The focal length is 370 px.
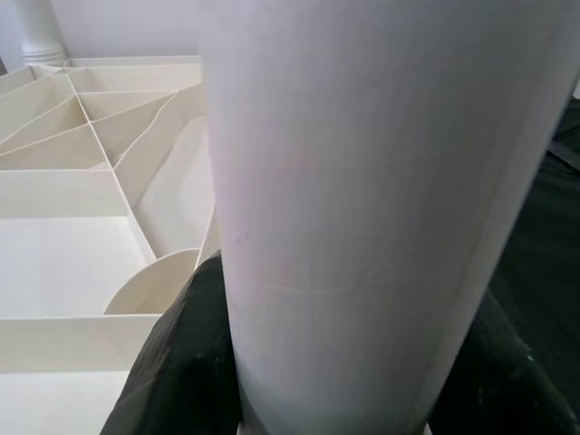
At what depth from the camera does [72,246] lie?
8.41 inches

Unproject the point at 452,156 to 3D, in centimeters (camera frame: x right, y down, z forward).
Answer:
(2.0, -0.7, 4.6)

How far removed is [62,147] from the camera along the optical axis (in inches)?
10.94

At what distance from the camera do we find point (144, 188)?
24.8 cm

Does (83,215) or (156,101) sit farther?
(156,101)

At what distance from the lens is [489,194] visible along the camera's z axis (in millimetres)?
51

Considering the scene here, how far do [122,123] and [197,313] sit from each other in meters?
0.299

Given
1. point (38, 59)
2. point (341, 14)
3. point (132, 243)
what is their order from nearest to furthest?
point (341, 14), point (132, 243), point (38, 59)

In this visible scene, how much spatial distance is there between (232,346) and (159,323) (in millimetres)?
15

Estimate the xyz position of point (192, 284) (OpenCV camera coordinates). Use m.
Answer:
(-0.018, 0.014, 0.068)

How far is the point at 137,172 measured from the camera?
255 mm

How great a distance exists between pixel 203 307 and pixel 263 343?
0.014 m

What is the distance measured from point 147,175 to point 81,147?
68 mm

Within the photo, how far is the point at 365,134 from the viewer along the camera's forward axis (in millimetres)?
45

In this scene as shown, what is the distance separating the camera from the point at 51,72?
0.496m

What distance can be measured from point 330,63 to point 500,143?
25 millimetres

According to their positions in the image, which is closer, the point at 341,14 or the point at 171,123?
the point at 341,14

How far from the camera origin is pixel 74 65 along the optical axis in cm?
51.0

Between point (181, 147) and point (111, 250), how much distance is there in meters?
0.130

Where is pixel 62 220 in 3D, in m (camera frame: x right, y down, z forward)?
(-0.147, 0.006, 0.234)

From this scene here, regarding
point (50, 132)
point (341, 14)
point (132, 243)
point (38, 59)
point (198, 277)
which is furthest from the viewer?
point (38, 59)

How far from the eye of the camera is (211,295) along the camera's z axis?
0.064 metres

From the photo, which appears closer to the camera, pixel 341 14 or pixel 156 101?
pixel 341 14
